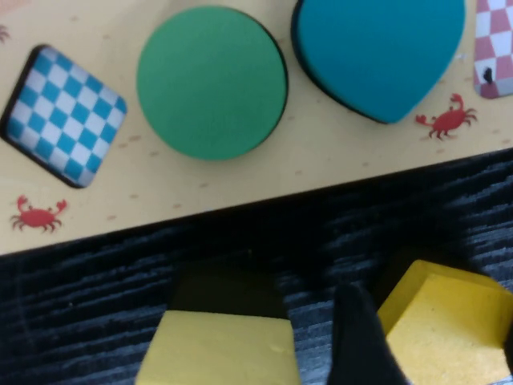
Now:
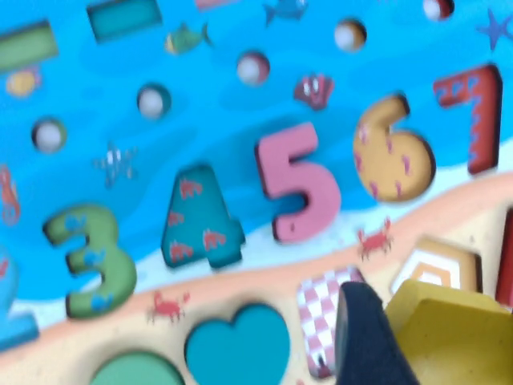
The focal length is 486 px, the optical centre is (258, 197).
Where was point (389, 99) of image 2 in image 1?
out of view
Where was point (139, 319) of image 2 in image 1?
out of view
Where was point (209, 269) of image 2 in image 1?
out of view
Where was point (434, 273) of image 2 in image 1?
out of view
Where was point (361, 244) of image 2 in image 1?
out of view
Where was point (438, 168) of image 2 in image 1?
out of view
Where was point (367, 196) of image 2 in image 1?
out of view
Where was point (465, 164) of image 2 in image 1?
out of view
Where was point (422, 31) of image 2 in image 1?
out of view
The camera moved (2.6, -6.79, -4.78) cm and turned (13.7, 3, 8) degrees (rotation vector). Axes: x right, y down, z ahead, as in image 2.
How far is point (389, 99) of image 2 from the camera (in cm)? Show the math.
In image 1: out of view, so can't triangulate
Depth by eye ~ 19.3 cm
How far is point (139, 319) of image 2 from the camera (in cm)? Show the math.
In image 1: out of view, so can't triangulate
Depth by eye ~ 17.7 cm
